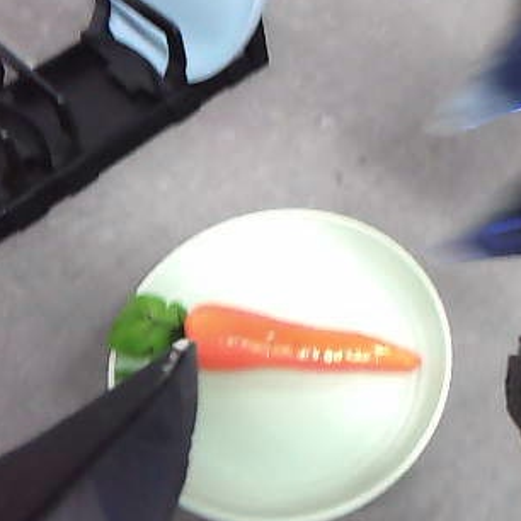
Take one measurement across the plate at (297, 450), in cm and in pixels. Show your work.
Physical span ≈ 19.8 cm
Edge pixels: (274, 211), (335, 517)
Apparent span = √((335 − 274)² + (517 − 211)²) = 312 px
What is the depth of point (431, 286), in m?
0.48
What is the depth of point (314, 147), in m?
0.58
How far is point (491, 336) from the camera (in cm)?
49.0
